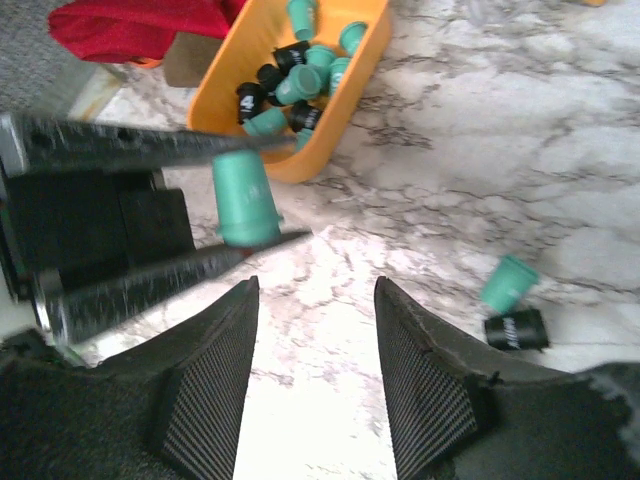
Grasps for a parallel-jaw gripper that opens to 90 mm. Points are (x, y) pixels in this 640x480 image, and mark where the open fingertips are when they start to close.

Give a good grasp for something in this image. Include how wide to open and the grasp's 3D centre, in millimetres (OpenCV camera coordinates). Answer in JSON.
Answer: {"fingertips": [[466, 306], [550, 303]], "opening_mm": 64, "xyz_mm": [152, 52, 320]}

